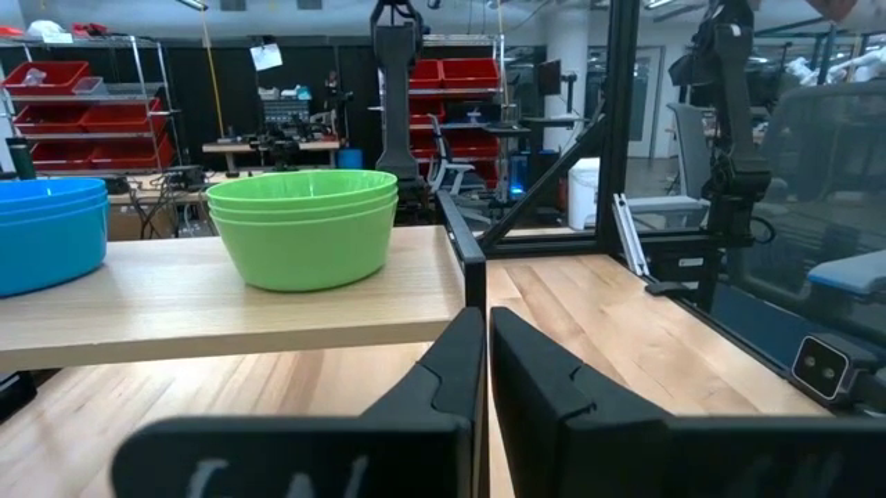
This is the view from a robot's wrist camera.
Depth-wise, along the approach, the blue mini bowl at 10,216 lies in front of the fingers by 150 millimeters.
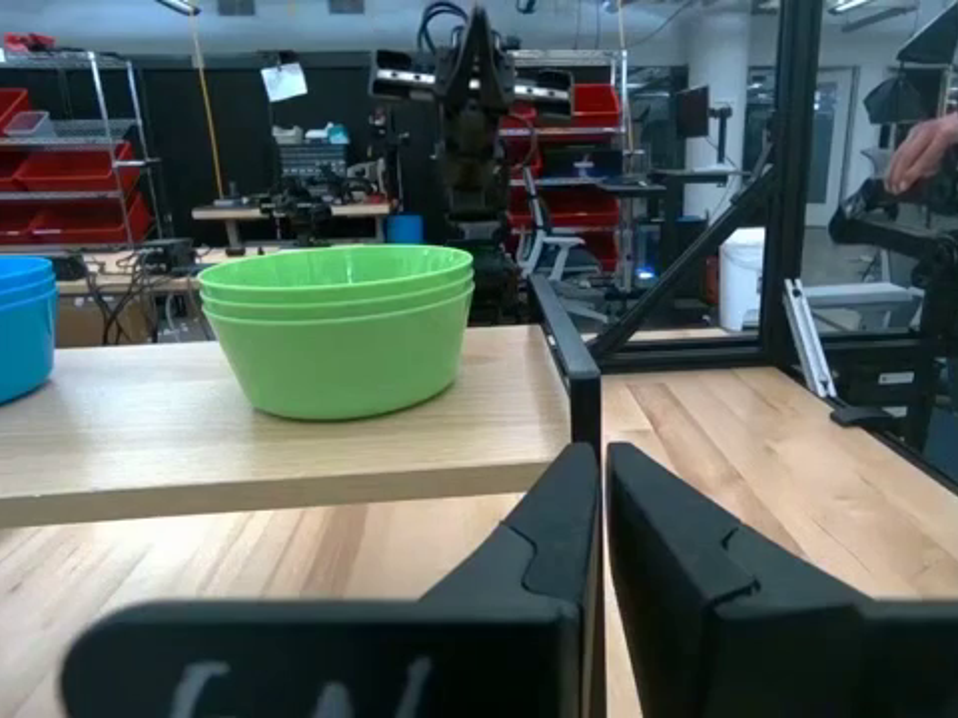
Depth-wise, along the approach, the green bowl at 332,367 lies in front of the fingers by 137 millimeters.
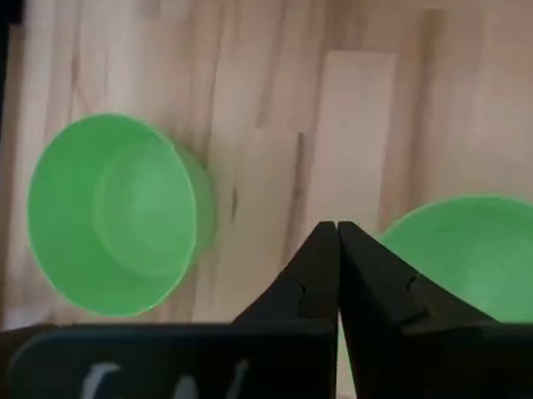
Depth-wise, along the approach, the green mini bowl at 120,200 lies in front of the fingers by 167 millimeters.
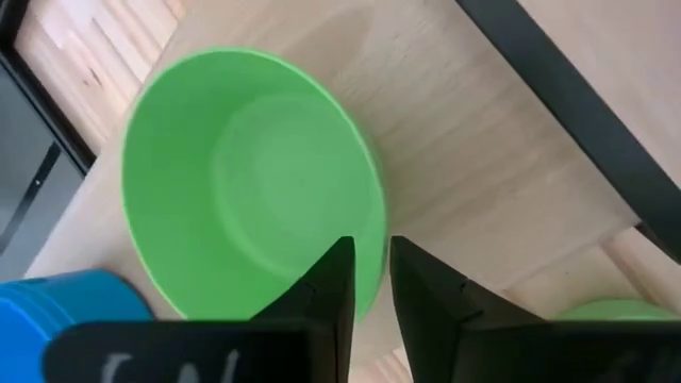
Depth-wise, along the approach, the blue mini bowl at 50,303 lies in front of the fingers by 60 millimeters.
